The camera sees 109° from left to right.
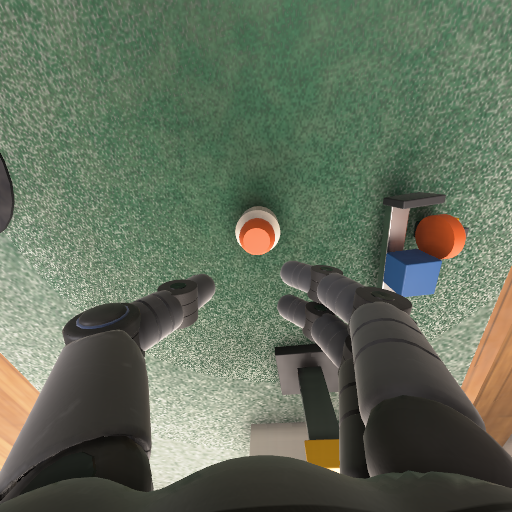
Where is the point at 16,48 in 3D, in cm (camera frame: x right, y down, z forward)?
(-34.4, -29.8, 26.2)

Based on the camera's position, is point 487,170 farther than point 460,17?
Yes

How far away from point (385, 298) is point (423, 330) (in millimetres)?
506

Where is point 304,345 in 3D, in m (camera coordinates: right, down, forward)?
(0.123, 0.227, 0.462)

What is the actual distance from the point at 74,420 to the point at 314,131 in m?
0.362

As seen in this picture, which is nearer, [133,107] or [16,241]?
[133,107]

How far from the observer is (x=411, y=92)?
0.262m

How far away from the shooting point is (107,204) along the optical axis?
34.5 centimetres

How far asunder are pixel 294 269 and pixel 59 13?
460 mm

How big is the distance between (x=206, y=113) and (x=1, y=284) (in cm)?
61.6

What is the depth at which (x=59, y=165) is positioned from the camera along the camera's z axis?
32.1 cm

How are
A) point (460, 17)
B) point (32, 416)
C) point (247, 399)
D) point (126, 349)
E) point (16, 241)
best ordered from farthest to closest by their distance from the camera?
point (247, 399) → point (16, 241) → point (460, 17) → point (126, 349) → point (32, 416)

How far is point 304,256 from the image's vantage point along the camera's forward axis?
369 mm

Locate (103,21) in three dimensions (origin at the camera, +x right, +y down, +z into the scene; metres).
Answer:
(-0.206, -0.317, 0.247)

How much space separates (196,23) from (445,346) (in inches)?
31.01

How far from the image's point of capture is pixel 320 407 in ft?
1.242

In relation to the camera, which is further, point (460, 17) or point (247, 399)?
point (247, 399)

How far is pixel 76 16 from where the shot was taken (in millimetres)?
246

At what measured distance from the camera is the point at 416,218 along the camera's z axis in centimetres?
33.1

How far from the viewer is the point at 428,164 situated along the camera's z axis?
296mm

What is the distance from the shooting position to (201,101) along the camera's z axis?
0.277 metres

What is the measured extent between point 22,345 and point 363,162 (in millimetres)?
949

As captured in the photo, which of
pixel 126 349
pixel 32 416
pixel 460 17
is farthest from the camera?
pixel 460 17
